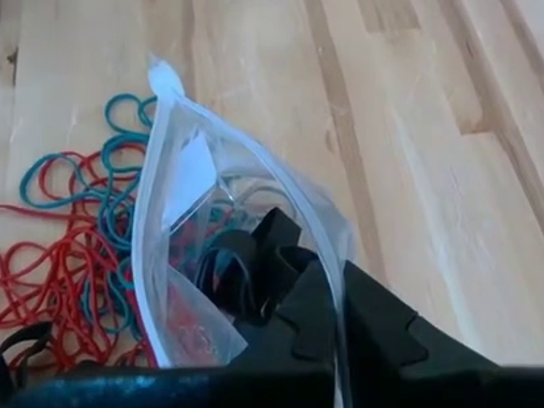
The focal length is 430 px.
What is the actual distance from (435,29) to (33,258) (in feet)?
1.082

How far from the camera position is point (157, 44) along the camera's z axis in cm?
32.9

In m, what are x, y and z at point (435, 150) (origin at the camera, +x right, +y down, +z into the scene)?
(0.113, -0.037, 0.290)

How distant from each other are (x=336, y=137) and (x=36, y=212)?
0.655 feet

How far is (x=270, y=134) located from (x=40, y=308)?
6.94 inches

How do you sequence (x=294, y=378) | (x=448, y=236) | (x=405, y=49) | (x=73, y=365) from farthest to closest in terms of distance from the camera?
(x=405, y=49), (x=448, y=236), (x=73, y=365), (x=294, y=378)

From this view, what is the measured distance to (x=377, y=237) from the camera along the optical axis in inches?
10.42

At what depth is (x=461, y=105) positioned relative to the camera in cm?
30.4

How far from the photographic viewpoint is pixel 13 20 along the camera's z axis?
33.8 centimetres

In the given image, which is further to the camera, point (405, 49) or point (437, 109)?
point (405, 49)

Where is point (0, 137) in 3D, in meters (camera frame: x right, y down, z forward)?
(-0.183, -0.045, 0.296)

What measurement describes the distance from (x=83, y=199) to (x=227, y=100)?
0.117 meters

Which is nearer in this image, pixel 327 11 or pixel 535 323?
pixel 535 323

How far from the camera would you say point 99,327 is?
0.239m

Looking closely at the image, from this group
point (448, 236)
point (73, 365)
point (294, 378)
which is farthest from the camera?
point (448, 236)

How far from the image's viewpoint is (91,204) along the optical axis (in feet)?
0.894

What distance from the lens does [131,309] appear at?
23.7cm

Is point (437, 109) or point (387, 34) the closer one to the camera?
point (437, 109)

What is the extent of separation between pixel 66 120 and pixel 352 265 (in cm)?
26.7

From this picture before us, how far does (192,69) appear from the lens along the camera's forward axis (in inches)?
12.57

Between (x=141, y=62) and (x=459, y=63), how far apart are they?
239 millimetres

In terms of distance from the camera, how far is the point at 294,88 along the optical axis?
0.311 metres

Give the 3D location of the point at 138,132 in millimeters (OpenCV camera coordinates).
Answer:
(-90, -49, 296)
